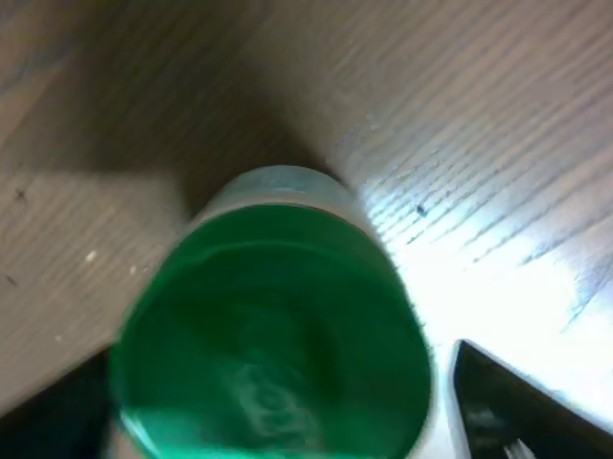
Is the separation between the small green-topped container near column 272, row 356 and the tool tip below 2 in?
Yes.

